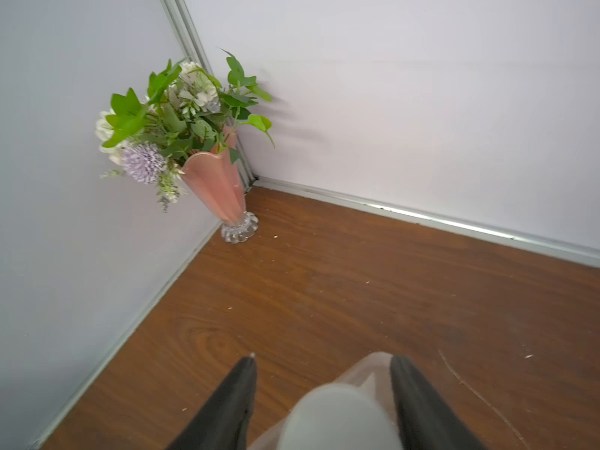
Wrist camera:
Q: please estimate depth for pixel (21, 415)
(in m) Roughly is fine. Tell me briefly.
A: In this image, the depth of pixel (21, 415) is roughly 0.42 m.
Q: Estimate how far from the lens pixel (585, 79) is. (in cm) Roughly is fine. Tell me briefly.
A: Pixel (585, 79) has a depth from the camera of 30 cm.
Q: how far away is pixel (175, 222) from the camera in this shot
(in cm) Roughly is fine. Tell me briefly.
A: Seen from the camera, pixel (175, 222) lies at a depth of 58 cm.
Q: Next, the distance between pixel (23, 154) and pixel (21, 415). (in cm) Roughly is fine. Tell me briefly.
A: In the real scene, pixel (23, 154) and pixel (21, 415) are separated by 37 cm, point to point.
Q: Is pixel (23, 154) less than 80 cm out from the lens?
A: Yes
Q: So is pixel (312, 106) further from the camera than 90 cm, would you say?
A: No
